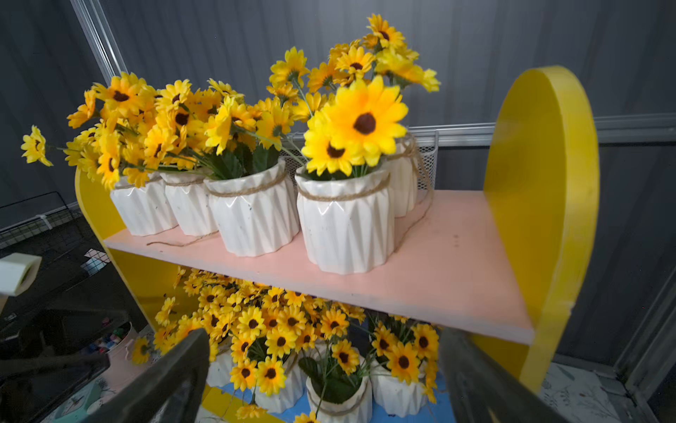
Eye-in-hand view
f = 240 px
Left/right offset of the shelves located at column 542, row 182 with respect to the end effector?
Close to 5.3 in to the right.
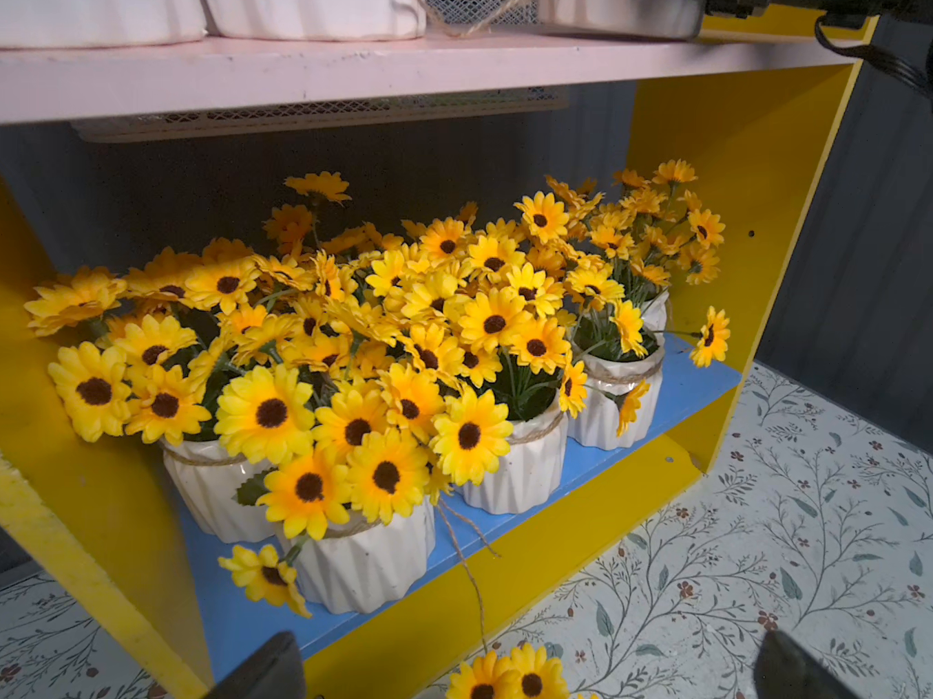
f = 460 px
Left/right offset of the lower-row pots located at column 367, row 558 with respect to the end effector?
Close to 3.4 in to the left.
